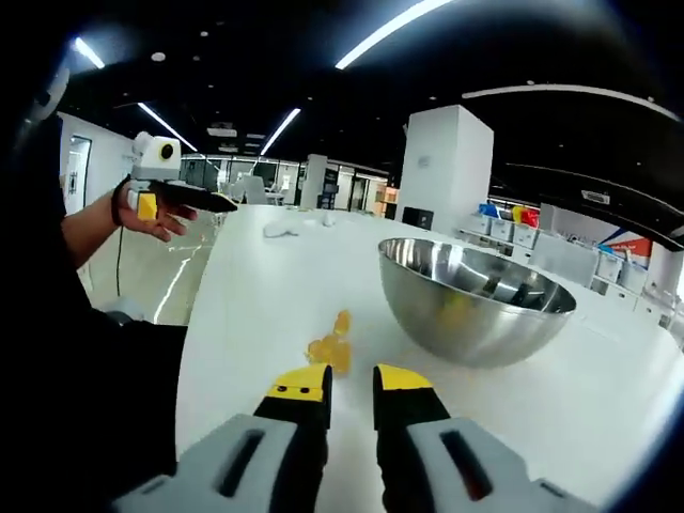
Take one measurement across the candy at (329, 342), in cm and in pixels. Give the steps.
True size: about 3.6 cm
Opposite edges: (310, 342), (350, 342)
Apparent size = 350 - 310 = 40 px
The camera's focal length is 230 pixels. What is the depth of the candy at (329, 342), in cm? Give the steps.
Distance from the camera = focal length * true size / apparent size = 230 * 3.6 / 40 = 20.7 cm
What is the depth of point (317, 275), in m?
0.359
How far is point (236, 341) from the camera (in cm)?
16.8
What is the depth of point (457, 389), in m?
0.145
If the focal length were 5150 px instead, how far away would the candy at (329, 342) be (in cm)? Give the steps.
Distance from the camera = focal length * true size / apparent size = 5150 * 3.6 / 40 = 463.5 cm
